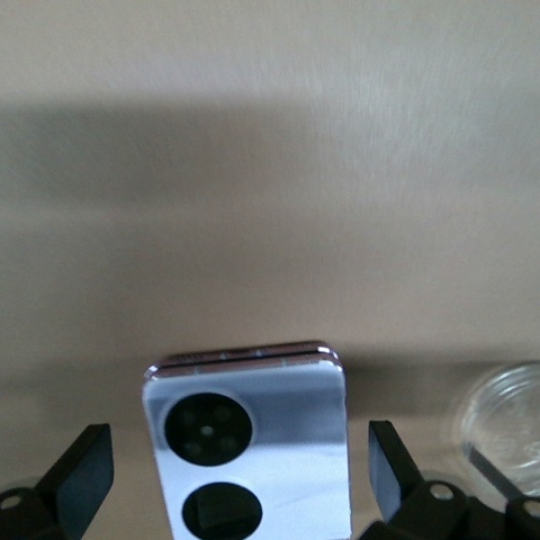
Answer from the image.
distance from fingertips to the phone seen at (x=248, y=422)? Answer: Distance is 0.006 m.
